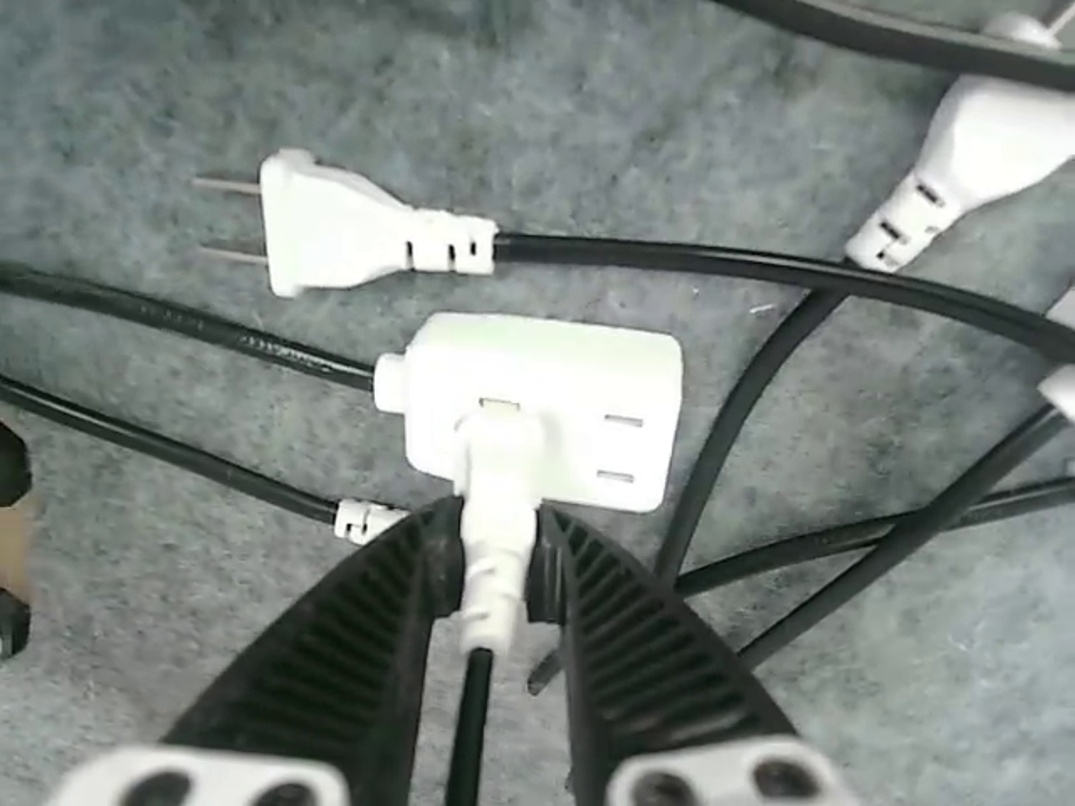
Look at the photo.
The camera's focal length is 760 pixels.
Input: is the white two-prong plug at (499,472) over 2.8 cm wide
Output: no
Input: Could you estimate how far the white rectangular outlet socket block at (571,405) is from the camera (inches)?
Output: 5.5 in
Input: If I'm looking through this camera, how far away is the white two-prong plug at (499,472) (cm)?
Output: 12.9 cm
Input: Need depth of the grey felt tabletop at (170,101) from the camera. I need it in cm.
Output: 13.4 cm
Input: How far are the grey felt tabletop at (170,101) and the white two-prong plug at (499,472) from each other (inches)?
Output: 3.4 in
